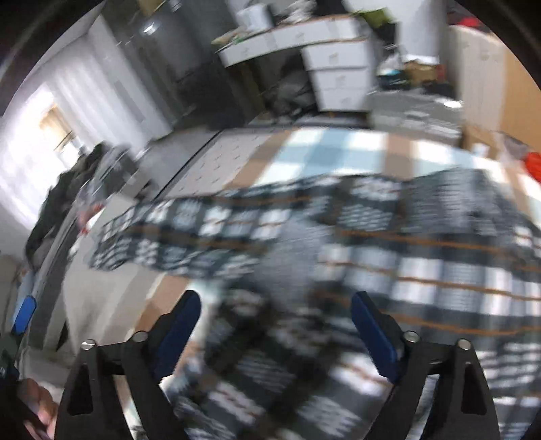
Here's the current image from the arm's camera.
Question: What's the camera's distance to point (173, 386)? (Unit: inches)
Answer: About 6.2 in from the camera.

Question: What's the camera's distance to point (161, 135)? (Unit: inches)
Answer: About 88.8 in from the camera.

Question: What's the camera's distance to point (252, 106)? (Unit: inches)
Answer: About 61.5 in from the camera.

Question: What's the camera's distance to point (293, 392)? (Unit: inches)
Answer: About 5.3 in from the camera.

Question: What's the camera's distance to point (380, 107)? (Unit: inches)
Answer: About 29.5 in from the camera.

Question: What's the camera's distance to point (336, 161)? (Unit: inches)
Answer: About 10.3 in from the camera.

